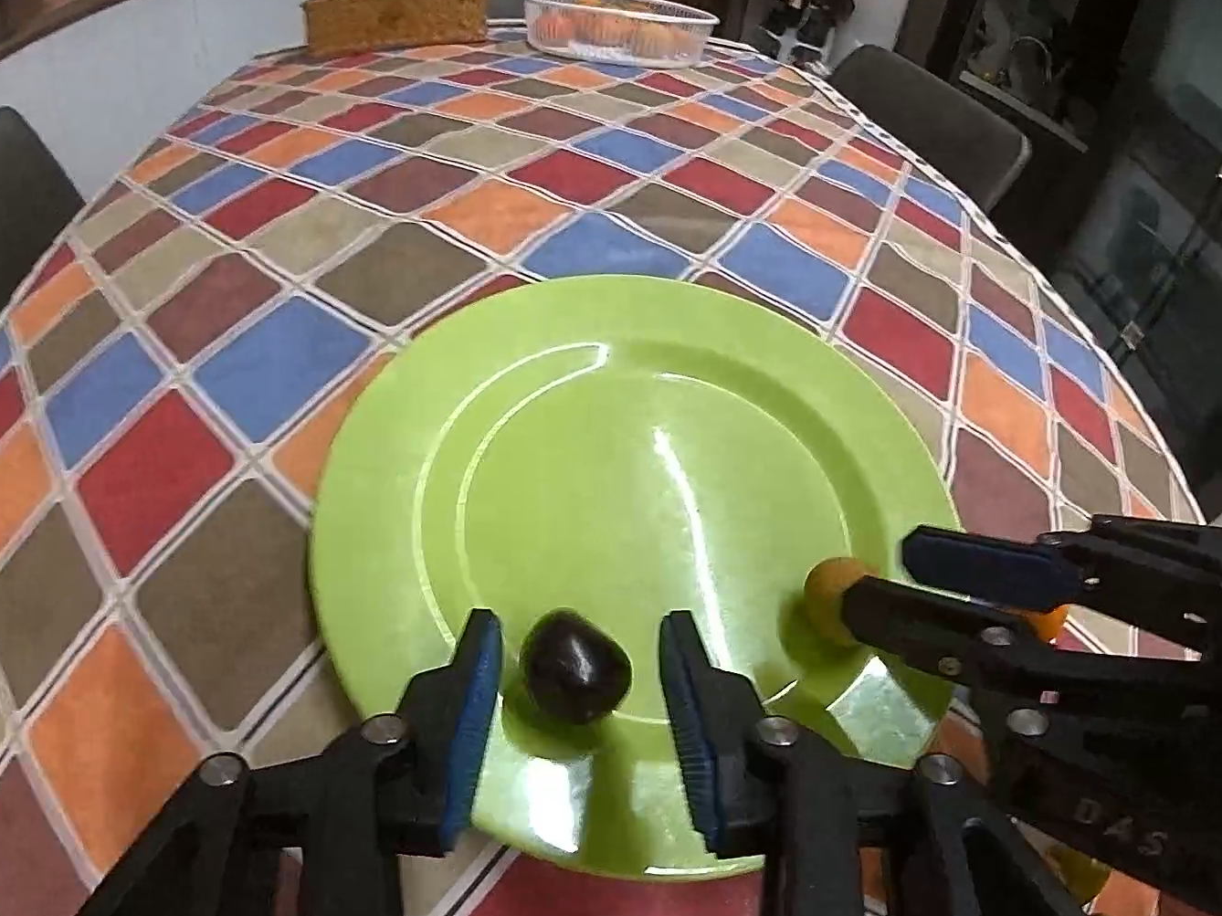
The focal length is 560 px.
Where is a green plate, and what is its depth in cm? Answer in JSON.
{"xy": [633, 458], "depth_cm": 19.5}
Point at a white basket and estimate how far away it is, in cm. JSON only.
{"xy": [618, 27], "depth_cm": 50.4}
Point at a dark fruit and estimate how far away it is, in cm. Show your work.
Position in the image: (576, 668)
Edge pixels: (528, 636), (616, 709)
Span in the image = sqrt((616 - 528)^2 + (709 - 636)^2) = 114 px
Real span: about 2.7 cm
Depth = focal length * real span / span in the image = 560 * 2.7 / 114 = 13.3 cm
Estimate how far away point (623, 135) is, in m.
0.383
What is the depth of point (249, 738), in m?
0.132
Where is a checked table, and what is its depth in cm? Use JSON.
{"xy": [267, 227], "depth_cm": 27.7}
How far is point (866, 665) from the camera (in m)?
0.151
